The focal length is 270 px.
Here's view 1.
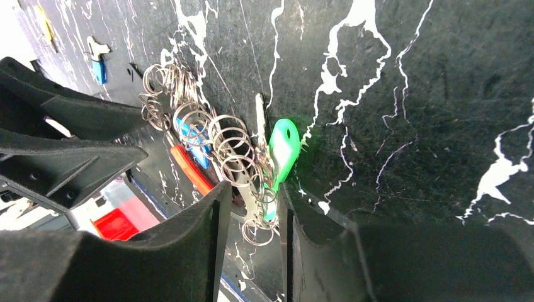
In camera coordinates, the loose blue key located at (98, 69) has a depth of 0.307 m.
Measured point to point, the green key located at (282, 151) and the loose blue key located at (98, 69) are 0.276 m apart.
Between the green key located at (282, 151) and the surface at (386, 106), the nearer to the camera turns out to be the surface at (386, 106).
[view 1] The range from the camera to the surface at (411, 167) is 0.103 m.
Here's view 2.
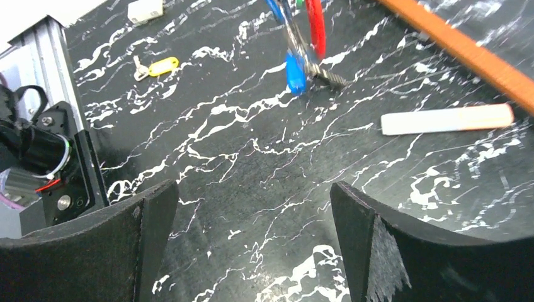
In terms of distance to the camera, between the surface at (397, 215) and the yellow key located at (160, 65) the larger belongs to the yellow key located at (160, 65).
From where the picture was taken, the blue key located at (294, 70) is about 0.341 m away.
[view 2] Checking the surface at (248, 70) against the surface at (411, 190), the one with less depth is the surface at (411, 190).
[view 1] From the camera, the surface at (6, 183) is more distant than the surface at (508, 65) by 0.120 m.
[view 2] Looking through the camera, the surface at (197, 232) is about 0.310 m away.
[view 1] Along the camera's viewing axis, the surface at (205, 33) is 0.151 m out.
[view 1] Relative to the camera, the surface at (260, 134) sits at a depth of 0.154 m.
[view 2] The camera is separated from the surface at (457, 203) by 0.257 m.
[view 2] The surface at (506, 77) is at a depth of 0.262 m.
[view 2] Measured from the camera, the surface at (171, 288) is 0.295 m away.
